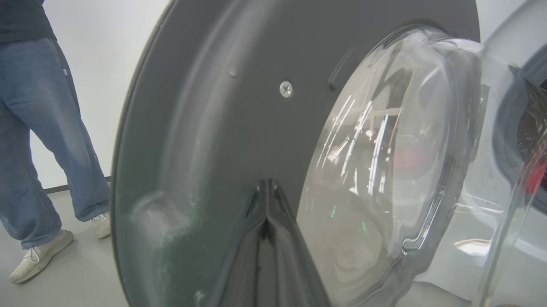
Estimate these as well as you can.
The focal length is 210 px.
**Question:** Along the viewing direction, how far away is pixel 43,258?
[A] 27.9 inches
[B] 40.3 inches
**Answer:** A

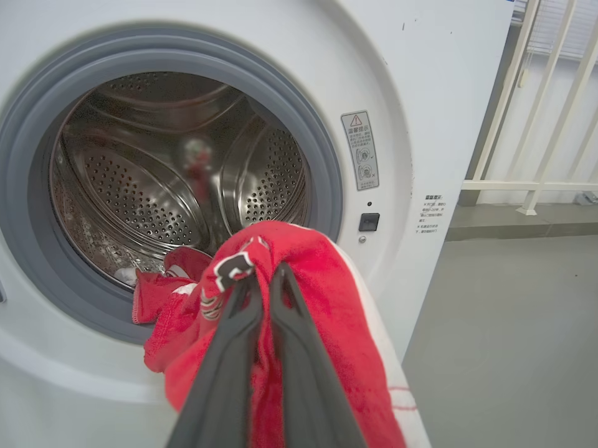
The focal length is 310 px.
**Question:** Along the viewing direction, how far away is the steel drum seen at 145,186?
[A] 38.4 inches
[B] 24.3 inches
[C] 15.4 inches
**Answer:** B

